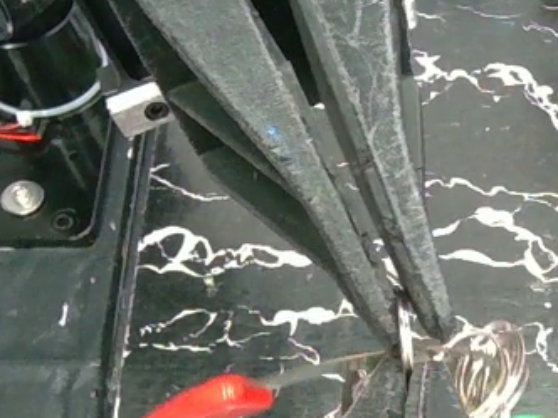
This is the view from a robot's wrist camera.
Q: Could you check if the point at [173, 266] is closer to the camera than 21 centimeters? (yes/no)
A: No.
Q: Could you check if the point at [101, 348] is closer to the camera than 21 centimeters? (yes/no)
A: No.
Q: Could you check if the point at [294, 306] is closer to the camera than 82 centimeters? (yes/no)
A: Yes.
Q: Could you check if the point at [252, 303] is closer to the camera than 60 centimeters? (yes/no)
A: Yes.
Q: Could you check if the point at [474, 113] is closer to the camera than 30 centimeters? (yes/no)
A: No.
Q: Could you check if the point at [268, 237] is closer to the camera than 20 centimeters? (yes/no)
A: No.
